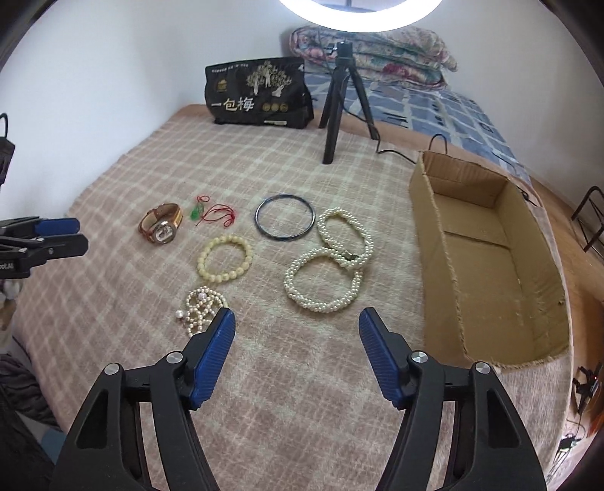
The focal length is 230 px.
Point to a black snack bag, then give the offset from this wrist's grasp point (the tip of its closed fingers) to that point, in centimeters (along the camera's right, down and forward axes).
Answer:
[258,94], offset (-7.7, -34.7, 25.2)

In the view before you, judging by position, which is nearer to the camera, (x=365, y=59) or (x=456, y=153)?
(x=456, y=153)

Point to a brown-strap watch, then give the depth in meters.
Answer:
(162,223), 0.252 meters

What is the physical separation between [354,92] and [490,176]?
577 mm

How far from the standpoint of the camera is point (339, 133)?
39.0 cm

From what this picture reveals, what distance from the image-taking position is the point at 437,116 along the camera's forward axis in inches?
21.70

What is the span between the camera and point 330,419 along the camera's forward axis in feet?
0.468

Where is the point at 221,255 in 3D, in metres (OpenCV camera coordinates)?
(-0.080, 0.004, 0.240)

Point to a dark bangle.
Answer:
(285, 216)

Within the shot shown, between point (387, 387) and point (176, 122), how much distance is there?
26.92 inches

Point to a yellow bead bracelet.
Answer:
(224, 257)

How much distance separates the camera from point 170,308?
0.203 metres

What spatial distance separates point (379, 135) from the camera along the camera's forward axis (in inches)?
15.19

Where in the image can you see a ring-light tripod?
(338, 109)

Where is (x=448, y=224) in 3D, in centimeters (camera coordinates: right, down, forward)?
(19.0, -3.3, 24.6)

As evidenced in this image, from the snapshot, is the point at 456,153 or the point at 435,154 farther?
the point at 456,153

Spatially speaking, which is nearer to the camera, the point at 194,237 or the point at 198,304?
the point at 198,304

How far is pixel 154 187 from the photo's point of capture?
1.060 feet

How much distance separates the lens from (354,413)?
14.4 centimetres

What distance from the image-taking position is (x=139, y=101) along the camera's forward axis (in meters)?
0.395

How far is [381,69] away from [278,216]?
0.964m

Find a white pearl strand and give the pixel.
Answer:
[328,260]

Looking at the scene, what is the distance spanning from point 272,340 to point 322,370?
48 mm
